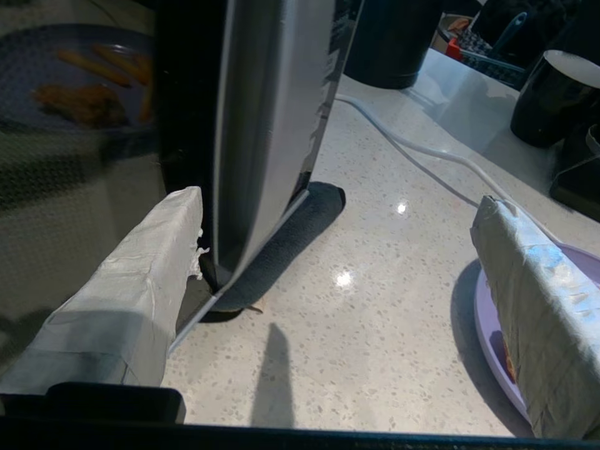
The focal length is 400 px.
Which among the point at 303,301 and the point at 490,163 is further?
the point at 490,163

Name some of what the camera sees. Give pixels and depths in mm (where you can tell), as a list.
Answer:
- white cable [443, 154]
- curved silver handle [267, 137]: 140 mm

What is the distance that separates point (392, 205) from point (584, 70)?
1.058ft

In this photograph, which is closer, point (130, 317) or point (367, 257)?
point (130, 317)

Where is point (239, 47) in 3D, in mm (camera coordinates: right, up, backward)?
(-19, 56, -127)

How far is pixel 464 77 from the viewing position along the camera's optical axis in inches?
25.08

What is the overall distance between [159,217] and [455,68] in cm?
66.4

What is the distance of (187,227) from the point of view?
0.115 m

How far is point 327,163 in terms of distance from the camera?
1.395ft

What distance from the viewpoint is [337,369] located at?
27.7 centimetres

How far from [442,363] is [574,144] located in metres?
0.383

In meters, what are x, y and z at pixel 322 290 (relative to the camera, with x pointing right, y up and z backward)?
(0.018, -0.052, -0.320)

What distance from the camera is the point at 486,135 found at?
532 millimetres

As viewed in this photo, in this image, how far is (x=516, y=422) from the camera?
0.275 m

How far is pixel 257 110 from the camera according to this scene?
138 mm

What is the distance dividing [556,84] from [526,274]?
1.622ft

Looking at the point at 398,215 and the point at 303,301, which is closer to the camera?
the point at 303,301

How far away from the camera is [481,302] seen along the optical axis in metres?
0.313
